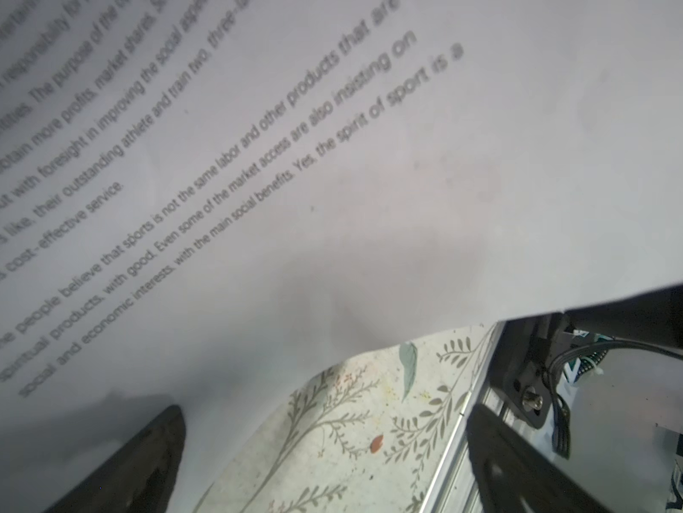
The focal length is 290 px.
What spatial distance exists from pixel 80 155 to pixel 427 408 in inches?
7.17

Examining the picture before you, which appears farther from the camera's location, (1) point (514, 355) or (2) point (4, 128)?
(1) point (514, 355)

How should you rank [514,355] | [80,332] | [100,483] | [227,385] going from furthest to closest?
[514,355] > [227,385] > [80,332] > [100,483]

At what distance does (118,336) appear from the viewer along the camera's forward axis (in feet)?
0.278

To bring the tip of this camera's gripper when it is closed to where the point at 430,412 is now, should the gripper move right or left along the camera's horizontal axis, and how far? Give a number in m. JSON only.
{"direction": "right", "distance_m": 0.056}

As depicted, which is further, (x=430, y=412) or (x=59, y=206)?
(x=430, y=412)

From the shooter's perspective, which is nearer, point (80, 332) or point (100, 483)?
point (100, 483)

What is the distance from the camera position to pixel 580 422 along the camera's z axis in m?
0.269

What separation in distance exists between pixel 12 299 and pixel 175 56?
77 mm

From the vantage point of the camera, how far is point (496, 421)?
8.5cm

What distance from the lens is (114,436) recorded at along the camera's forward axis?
85mm

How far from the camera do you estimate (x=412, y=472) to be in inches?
6.17

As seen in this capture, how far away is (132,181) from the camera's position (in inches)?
3.27

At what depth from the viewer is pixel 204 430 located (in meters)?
0.099

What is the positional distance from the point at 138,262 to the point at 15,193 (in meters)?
0.033

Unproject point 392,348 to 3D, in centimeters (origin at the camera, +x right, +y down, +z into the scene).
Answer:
(2.6, 4.3, 14.7)

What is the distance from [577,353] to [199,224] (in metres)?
0.276

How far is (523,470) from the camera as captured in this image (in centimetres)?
7.1

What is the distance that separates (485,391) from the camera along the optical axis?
0.193m

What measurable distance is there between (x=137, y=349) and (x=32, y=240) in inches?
1.58

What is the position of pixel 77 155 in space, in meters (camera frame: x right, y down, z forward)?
(-0.075, -0.027, 0.077)

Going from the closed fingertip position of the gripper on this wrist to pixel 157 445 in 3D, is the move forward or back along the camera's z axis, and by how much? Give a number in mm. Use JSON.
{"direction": "back", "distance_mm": 18}

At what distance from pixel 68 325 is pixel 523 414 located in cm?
25.1

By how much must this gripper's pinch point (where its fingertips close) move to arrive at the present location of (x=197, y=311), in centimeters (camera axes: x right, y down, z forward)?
(-4.3, -3.3, 0.2)

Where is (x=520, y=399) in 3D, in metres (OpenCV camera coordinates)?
(0.118, 0.089, 0.198)

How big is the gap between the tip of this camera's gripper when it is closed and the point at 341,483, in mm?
60

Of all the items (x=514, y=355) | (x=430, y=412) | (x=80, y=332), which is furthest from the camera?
(x=514, y=355)
